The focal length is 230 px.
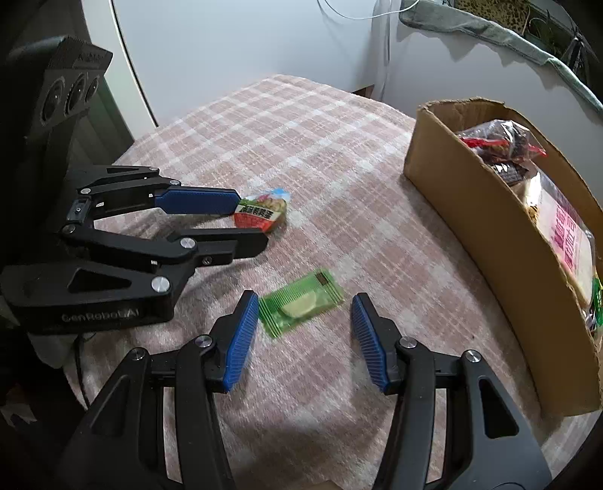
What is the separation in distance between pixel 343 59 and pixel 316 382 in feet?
2.041

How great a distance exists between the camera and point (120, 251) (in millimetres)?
73

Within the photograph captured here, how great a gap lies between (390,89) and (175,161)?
659 millimetres

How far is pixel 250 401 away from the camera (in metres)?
0.095

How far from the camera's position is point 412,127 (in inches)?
8.43

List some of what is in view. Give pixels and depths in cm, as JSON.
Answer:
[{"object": "box", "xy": [501, 241], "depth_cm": 9.7}, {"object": "green wrapped snack", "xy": [299, 307], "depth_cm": 12.3}]

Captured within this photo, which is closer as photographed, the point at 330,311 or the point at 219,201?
the point at 330,311

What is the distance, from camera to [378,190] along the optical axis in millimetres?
167

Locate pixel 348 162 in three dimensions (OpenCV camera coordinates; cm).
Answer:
(3.8, -6.3, 18.5)

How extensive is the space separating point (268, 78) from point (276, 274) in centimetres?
33.4

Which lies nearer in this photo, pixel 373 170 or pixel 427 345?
pixel 427 345

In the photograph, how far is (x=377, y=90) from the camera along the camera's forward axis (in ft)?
1.986

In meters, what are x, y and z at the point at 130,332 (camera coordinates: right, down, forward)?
(-0.115, 0.063, 0.114)

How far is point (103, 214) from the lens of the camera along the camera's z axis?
102mm

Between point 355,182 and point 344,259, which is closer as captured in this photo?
point 344,259

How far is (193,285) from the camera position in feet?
0.434

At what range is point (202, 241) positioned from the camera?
106mm

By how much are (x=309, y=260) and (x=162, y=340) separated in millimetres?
105
